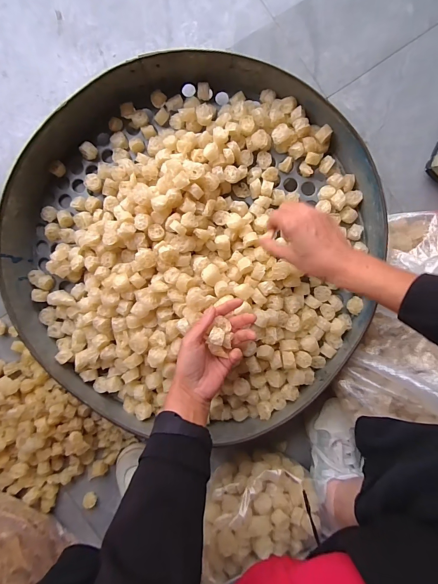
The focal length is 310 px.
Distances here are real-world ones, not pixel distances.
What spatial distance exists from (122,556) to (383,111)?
2.401ft

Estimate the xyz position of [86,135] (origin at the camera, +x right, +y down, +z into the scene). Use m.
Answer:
(-0.228, -0.274, 0.514)

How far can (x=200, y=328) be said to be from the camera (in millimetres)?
411

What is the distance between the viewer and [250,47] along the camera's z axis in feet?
1.731

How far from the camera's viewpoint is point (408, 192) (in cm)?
55.3

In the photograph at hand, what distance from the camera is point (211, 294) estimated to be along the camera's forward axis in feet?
1.603

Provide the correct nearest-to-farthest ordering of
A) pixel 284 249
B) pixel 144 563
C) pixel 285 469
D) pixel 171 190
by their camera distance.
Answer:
pixel 144 563 → pixel 284 249 → pixel 171 190 → pixel 285 469

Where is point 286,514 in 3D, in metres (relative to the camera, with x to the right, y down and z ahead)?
(0.100, 0.327, 0.492)

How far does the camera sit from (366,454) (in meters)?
0.427

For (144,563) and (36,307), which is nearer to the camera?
(144,563)

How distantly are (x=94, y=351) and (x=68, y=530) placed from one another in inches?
13.49

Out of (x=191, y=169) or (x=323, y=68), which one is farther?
(x=323, y=68)

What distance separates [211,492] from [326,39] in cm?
80.0

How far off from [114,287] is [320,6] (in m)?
0.622

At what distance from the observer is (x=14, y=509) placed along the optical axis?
525 mm

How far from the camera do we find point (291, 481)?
0.520 meters

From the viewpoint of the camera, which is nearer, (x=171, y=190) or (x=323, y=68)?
(x=171, y=190)

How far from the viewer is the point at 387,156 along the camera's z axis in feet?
1.788

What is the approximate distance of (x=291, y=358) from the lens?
46.9cm

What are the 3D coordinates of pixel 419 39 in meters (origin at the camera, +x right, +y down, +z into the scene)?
(0.370, -0.468, 0.528)

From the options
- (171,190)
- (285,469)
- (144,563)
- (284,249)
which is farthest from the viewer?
(285,469)

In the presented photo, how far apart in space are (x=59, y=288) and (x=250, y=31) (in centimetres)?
57.9

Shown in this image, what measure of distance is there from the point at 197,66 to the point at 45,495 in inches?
30.09
